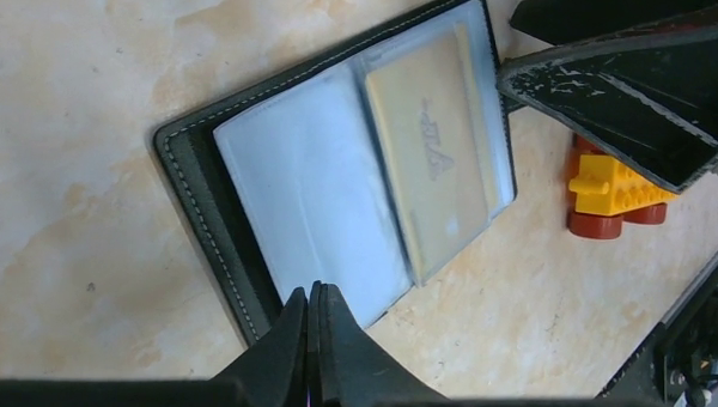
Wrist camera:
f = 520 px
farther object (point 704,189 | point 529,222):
point 704,189
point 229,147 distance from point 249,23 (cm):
4.0
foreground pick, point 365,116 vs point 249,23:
point 249,23
